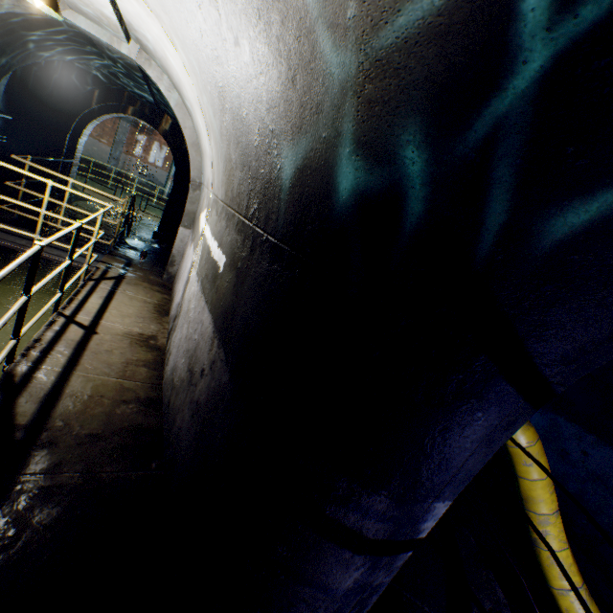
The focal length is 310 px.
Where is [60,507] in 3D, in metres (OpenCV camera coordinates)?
(-1.67, 1.36, 2.08)

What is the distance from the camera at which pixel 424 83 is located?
1.00 m

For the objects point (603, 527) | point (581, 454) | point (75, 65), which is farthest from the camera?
point (75, 65)

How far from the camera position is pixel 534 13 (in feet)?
2.56

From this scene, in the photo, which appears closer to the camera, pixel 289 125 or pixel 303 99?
pixel 303 99

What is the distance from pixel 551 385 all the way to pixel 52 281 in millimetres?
8480

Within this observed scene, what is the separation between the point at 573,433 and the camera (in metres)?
5.68

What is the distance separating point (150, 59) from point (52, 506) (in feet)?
21.4

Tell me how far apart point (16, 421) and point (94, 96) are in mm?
12220

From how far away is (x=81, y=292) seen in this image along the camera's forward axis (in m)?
4.75

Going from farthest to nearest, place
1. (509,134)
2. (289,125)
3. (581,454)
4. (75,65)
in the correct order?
(75,65), (581,454), (289,125), (509,134)

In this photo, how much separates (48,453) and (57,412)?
0.46 metres

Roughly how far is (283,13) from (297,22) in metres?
0.09

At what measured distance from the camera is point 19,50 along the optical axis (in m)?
6.30

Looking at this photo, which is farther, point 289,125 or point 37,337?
point 37,337

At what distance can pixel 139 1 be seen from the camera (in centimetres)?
332

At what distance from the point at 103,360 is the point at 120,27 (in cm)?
474

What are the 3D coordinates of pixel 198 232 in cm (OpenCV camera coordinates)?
(-173, -119, 492)

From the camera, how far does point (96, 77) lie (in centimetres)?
948

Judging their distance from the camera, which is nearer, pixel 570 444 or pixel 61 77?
pixel 570 444

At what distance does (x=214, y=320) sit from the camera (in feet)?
8.36

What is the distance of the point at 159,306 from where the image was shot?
5.50m

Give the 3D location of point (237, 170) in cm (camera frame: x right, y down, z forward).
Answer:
(-55, -108, 243)
